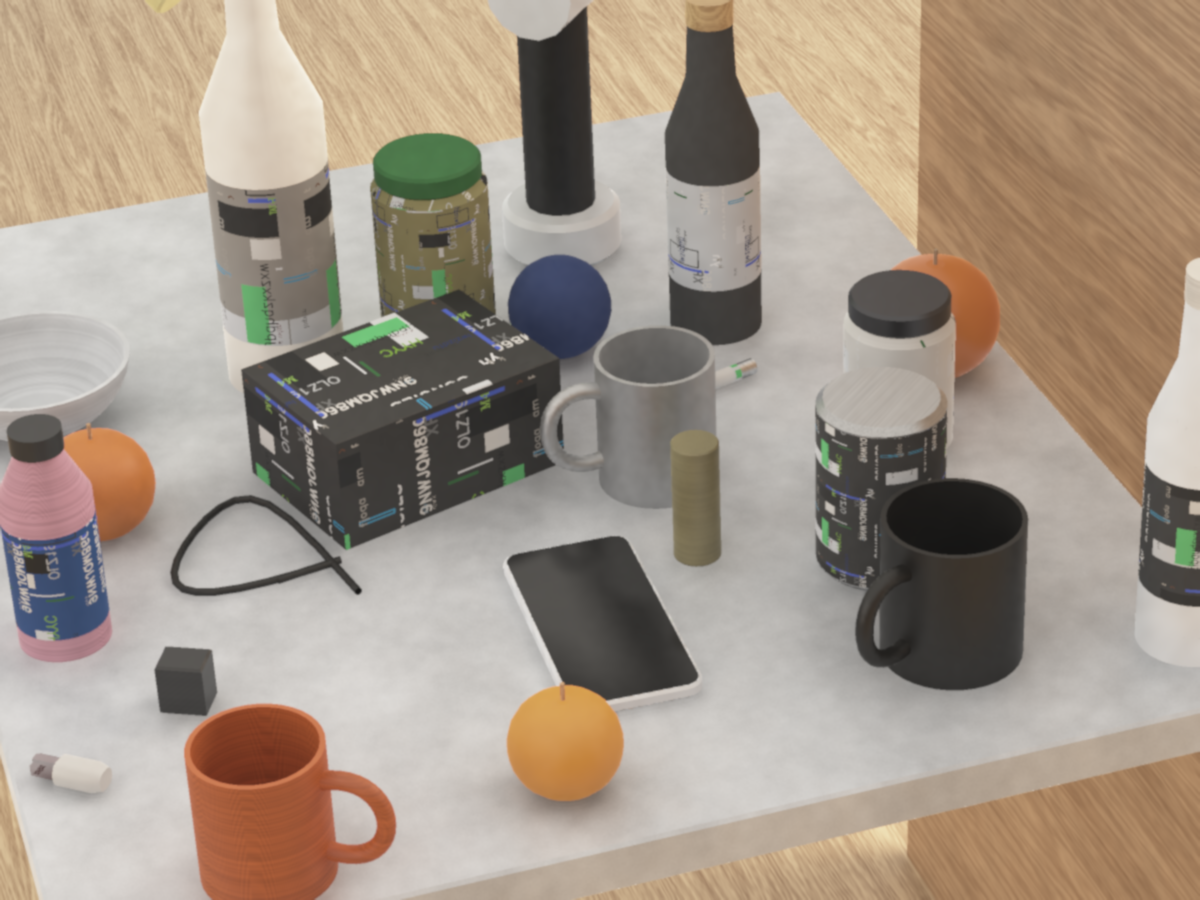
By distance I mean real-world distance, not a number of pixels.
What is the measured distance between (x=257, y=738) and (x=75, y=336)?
501 mm

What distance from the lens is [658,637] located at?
1788 mm

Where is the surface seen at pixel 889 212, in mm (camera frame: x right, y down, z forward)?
(348, -286, 3866)

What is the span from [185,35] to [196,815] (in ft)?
9.518

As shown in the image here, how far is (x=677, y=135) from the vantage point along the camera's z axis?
79.24 inches

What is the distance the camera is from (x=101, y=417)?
2.030 meters

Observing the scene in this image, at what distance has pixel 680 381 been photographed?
6.149ft

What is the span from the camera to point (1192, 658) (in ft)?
5.764

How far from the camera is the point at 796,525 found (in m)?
1.894

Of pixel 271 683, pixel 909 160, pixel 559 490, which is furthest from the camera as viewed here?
pixel 909 160

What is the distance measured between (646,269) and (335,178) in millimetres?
267

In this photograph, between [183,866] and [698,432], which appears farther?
[698,432]

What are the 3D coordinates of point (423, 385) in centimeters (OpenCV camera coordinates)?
(-10.4, -3.8, 190.2)

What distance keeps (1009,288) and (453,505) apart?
0.593 m

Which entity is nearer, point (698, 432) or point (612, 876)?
point (612, 876)

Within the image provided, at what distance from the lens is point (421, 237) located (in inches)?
79.20

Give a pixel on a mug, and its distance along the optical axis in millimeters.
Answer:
[948, 596], 1718 millimeters

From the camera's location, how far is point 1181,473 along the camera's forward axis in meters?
1.699
